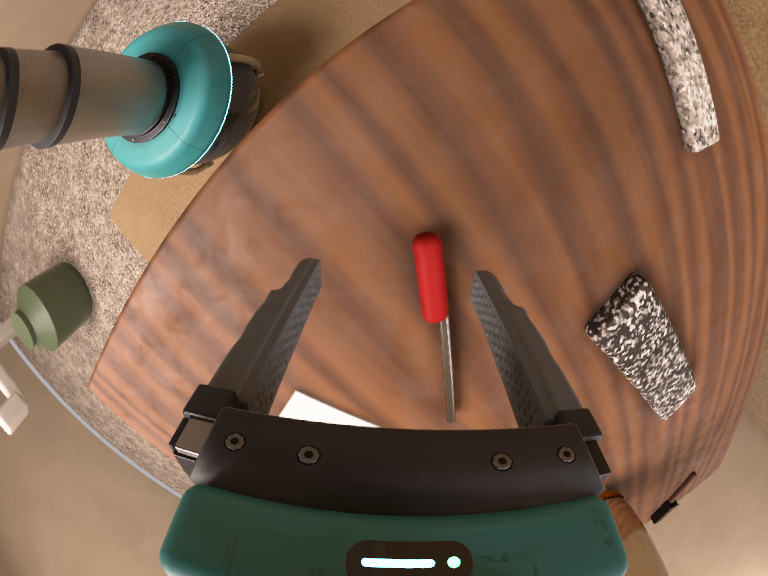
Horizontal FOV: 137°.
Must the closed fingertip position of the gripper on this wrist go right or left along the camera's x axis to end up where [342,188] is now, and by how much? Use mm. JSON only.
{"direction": "left", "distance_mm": 36}

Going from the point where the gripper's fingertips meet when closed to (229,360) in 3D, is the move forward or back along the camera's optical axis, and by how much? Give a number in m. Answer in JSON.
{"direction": "back", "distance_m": 0.080}

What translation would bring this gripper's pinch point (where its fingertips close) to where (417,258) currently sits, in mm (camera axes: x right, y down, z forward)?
(16, -16, 55)

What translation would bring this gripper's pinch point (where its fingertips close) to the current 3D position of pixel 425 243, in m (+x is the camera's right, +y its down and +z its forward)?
(0.021, -0.025, 0.048)

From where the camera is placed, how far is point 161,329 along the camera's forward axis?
0.269 metres

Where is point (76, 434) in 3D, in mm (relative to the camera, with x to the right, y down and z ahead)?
(-2369, 1129, 1460)

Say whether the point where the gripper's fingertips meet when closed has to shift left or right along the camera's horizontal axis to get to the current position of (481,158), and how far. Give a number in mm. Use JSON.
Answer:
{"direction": "right", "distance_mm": 62}

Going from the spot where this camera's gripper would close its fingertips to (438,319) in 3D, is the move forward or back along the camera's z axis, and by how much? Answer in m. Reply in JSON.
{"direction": "forward", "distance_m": 0.074}

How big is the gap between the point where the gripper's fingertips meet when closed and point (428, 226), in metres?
0.079

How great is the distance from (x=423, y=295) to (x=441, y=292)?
0.013 m

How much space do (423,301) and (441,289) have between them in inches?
0.66

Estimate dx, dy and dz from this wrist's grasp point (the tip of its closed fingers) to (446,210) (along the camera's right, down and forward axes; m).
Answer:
(0.038, -0.051, 0.058)

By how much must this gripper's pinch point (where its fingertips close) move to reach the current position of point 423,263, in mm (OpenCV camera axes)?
(20, -12, 54)

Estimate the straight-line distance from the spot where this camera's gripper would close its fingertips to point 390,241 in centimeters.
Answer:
7.4

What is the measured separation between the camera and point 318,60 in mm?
748

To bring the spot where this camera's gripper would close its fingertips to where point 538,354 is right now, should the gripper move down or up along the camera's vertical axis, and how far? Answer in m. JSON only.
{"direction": "down", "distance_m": 0.028}

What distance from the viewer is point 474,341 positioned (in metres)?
0.277

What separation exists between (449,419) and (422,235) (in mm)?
193

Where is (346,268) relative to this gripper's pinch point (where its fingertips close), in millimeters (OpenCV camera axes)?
(-36, -10, 77)

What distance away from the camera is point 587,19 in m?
0.152
